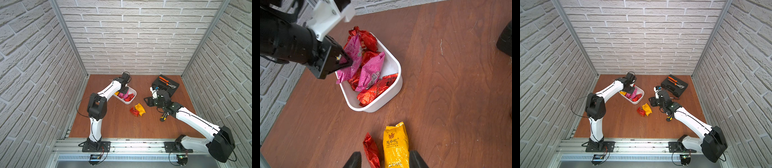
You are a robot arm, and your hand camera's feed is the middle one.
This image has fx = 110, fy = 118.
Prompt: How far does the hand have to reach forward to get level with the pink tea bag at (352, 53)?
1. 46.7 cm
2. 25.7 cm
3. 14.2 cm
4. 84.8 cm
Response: 2. 25.7 cm

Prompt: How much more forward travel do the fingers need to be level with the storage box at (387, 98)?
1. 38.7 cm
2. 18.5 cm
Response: 2. 18.5 cm

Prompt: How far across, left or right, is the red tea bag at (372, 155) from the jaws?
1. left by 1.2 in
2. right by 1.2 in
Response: 1. left by 1.2 in

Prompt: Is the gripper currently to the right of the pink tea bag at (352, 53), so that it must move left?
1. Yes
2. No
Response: 1. Yes

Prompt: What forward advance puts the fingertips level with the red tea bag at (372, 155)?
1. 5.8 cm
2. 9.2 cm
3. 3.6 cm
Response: 2. 9.2 cm

